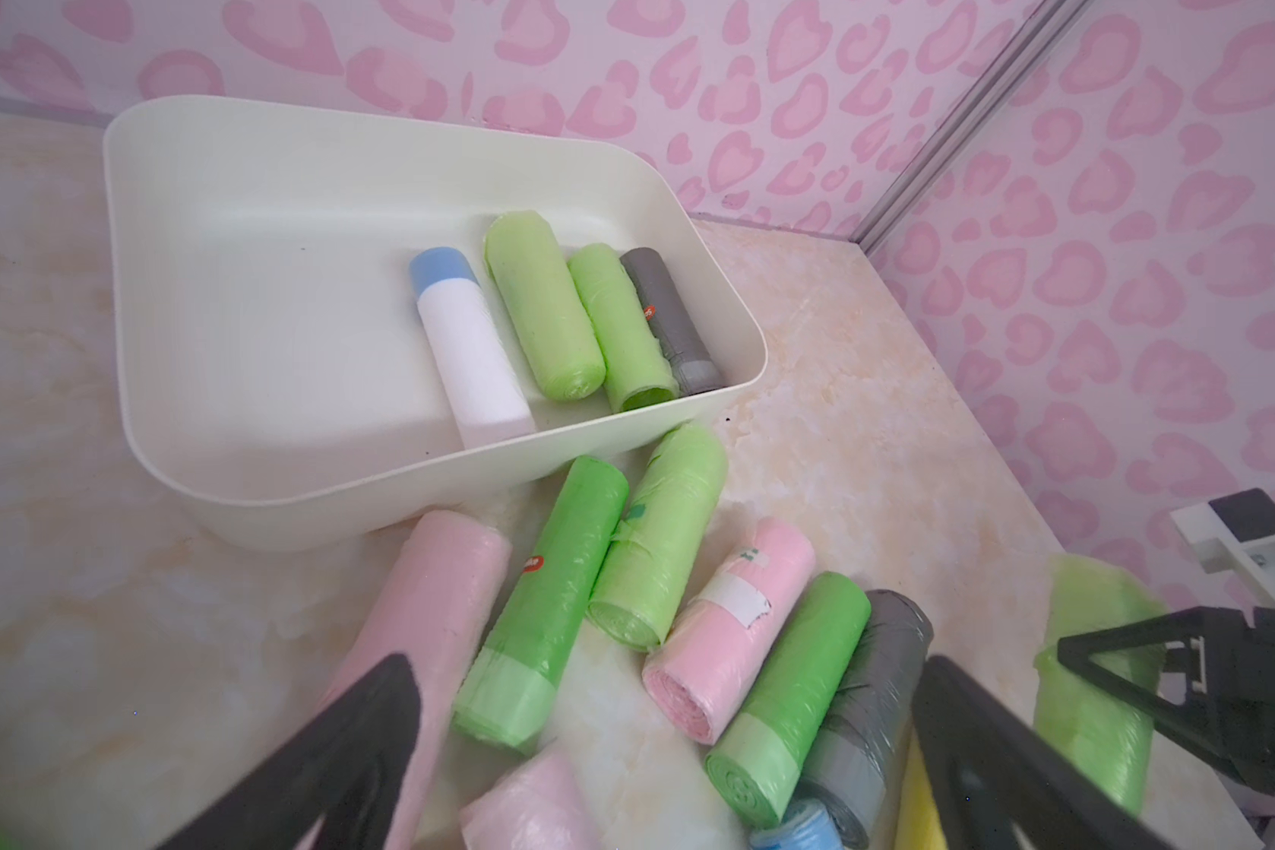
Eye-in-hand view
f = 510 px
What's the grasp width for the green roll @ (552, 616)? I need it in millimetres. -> 38
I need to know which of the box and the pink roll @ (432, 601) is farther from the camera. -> box
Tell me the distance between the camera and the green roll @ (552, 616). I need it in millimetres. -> 260
